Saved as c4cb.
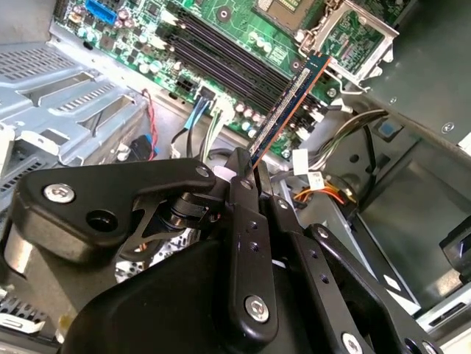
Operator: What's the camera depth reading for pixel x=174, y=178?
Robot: 97 mm
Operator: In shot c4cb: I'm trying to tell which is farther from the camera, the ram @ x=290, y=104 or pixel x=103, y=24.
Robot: Pixel x=103, y=24
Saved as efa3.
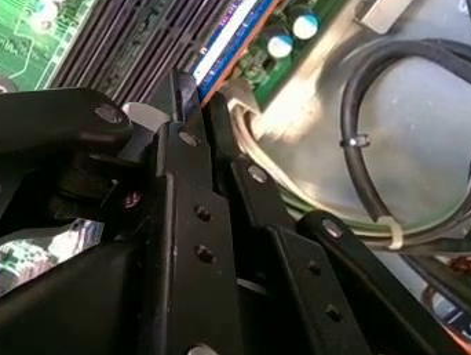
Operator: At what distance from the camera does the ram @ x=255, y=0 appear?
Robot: 148 mm
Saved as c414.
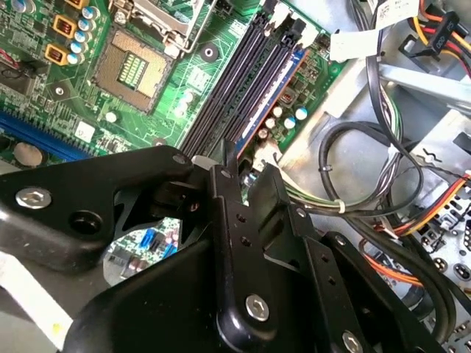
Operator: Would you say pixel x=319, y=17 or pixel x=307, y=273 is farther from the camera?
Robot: Pixel x=319, y=17
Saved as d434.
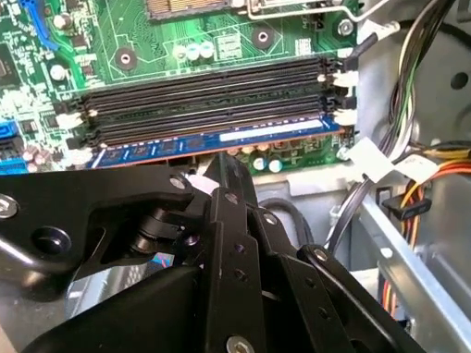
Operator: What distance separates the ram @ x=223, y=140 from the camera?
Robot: 192 mm
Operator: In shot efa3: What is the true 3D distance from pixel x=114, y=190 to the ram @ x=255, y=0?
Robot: 71 mm
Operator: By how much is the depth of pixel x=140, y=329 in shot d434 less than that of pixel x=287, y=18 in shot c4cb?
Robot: 177 mm
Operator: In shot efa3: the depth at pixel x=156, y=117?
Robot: 130 mm
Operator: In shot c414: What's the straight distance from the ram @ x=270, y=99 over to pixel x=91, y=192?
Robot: 126 mm
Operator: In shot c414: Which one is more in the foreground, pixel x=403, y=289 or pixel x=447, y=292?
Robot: Pixel x=447, y=292
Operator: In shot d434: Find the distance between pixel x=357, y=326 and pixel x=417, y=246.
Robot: 192 mm
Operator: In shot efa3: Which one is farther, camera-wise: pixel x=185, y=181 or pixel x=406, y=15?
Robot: Pixel x=406, y=15
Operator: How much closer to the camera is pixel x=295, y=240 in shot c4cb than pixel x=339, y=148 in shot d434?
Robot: 132 mm
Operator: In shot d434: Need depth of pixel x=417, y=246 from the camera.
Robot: 265 mm
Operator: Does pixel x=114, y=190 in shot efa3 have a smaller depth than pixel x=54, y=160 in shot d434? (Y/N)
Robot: Y
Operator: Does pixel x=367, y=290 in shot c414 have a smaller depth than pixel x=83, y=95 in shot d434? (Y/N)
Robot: Y
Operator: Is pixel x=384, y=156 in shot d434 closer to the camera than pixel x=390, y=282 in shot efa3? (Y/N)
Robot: N
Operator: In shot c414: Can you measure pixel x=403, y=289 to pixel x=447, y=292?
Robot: 65 mm
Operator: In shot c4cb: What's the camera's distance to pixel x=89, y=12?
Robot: 237 mm
